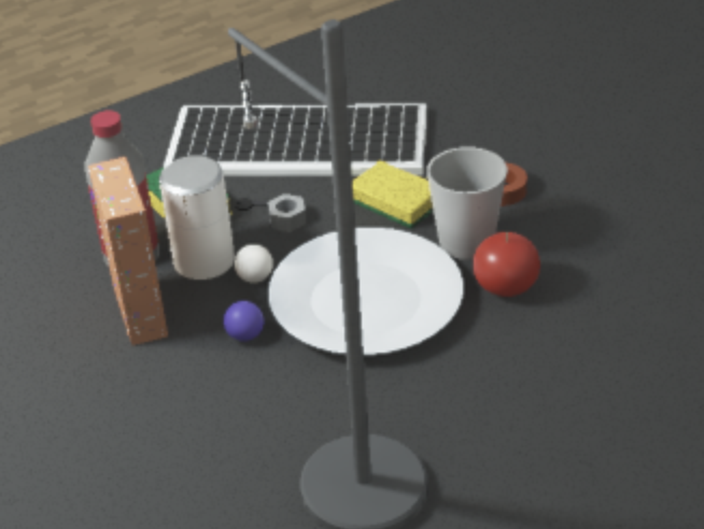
Estimate depth: the cup at pixel (466, 209). 4.7 feet
how far is it the cup at pixel (466, 209) to the ball at pixel (252, 263) 0.7 feet
distance camera pixel (128, 297) 4.5 feet
Is the box at pixel (128, 250) less than 2 feet away from where the picture was taken? no
What's the camera's distance to the ball at pixel (252, 263)? 4.8 feet
Which one is farther, camera-wise: pixel (248, 117) or pixel (134, 340)? pixel (134, 340)
